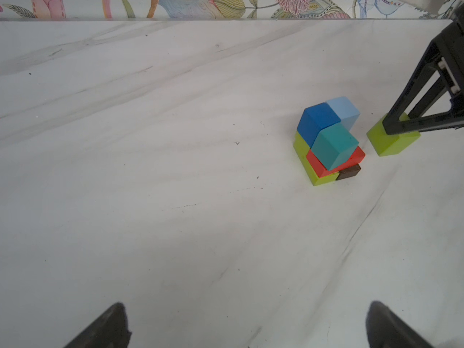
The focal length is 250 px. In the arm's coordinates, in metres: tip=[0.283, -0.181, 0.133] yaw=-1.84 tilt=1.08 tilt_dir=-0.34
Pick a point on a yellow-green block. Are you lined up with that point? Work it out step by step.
Yellow-green block: at (390, 144)
Where the gripper would land if it went straight down: (225, 340)
Error right in the picture: about 0.153 m
Error up in the picture: about 0.151 m
Picture right, in the arm's axes = (cos(yaw), sin(yaw)) = (cos(-1.84), sin(-1.84)) = (-0.266, -0.964)
Picture up, in the arm's axes = (-sin(yaw), cos(yaw)) = (0.964, -0.266)
Move = error right * picture right + error up * picture up = 0.153 * (-0.266, -0.964) + 0.151 * (0.964, -0.266) = (0.105, -0.188) m
Target = tip + move = (0.283, -0.181) + (0.105, -0.188) = (0.388, -0.369) m
Distance to move = sqrt(0.105^2 + (-0.188)^2) = 0.215 m
Lined up (within 0.02 m)? 0.215 >= 0.02, so no
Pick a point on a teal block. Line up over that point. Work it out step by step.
Teal block: at (334, 145)
Where the gripper would land if it went straight down: (225, 340)
Error right in the picture: about 0.098 m
Error up in the picture: about 0.150 m
Picture right, in the arm's axes = (cos(yaw), sin(yaw)) = (cos(-1.84), sin(-1.84)) = (-0.266, -0.964)
Picture up, in the arm's axes = (-sin(yaw), cos(yaw)) = (0.964, -0.266)
Move = error right * picture right + error up * picture up = 0.098 * (-0.266, -0.964) + 0.150 * (0.964, -0.266) = (0.119, -0.134) m
Target = tip + move = (0.283, -0.181) + (0.119, -0.134) = (0.402, -0.315) m
Distance to move = sqrt(0.119^2 + (-0.134)^2) = 0.179 m
Lined up before the move (within 0.02 m)? 0.179 >= 0.02, so no
